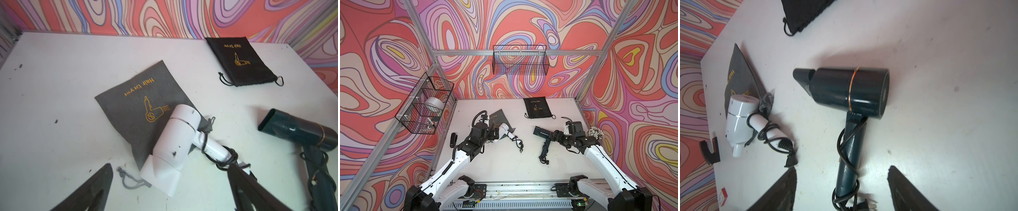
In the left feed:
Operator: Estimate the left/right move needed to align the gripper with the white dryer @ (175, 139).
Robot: 0.012 metres right.
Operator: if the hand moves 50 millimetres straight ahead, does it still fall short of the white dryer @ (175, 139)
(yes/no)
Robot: Yes.
